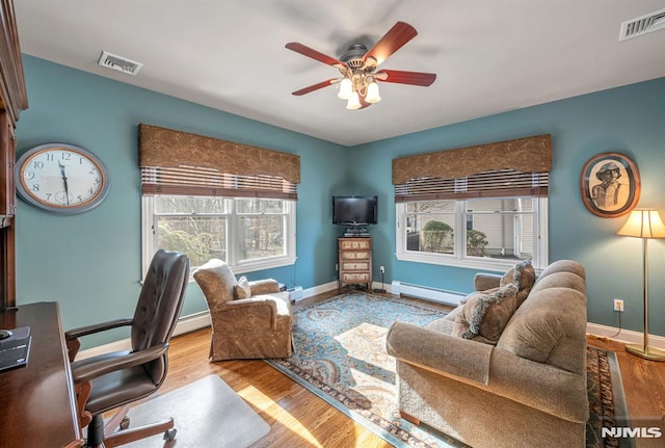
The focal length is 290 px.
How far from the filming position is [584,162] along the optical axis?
3.16 meters

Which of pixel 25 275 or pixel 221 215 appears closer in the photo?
pixel 25 275

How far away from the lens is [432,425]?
1729 mm

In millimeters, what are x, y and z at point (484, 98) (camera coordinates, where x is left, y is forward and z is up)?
(-1703, 3213, 1406)

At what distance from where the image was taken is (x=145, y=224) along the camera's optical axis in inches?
117

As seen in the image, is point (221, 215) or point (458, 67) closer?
point (458, 67)

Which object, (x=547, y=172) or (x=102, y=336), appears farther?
(x=547, y=172)

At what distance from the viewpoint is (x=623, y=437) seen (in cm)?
173

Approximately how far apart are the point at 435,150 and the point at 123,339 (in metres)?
4.49

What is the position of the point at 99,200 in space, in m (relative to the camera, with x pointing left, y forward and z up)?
(2.13, 2.62, 0.22)

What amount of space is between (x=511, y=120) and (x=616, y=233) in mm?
1696

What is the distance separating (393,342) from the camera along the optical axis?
174 cm

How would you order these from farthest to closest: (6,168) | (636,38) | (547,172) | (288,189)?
(288,189), (547,172), (636,38), (6,168)

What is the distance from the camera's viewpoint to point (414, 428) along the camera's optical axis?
5.95 feet

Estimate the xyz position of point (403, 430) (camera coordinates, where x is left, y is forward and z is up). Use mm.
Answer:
(-446, 1800, -1296)

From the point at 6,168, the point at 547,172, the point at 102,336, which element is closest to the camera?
the point at 6,168

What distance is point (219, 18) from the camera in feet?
6.26

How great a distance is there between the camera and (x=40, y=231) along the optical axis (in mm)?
2396

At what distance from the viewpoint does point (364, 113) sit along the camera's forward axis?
3.69 m

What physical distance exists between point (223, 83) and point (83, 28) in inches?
41.8

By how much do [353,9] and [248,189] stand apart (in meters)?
2.54

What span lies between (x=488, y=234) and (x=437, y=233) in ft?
2.31

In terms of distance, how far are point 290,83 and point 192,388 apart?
2.80m
